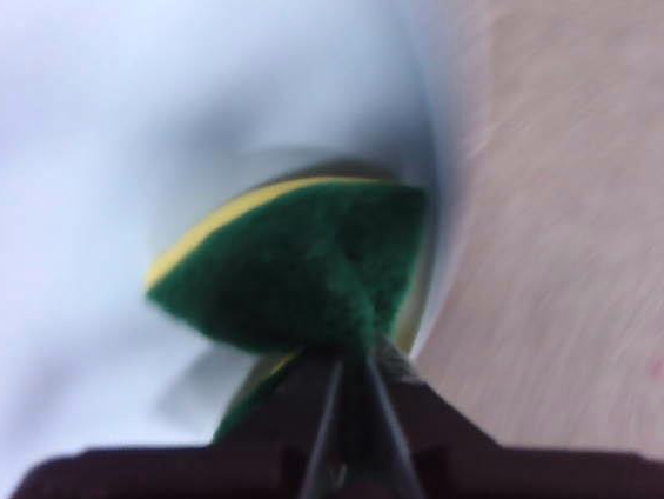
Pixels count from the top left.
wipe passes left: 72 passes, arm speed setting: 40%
Operator: between the spot at pixel (482, 160) and the sponge at pixel (292, 267) which is further from camera
Robot: The spot at pixel (482, 160).
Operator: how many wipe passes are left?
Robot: There are 72 passes left.
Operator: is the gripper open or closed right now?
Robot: It's closed on the thing it's holding.
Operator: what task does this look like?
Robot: It looks like wiping a plate with a sponge.
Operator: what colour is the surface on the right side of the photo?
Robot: pinkish beige
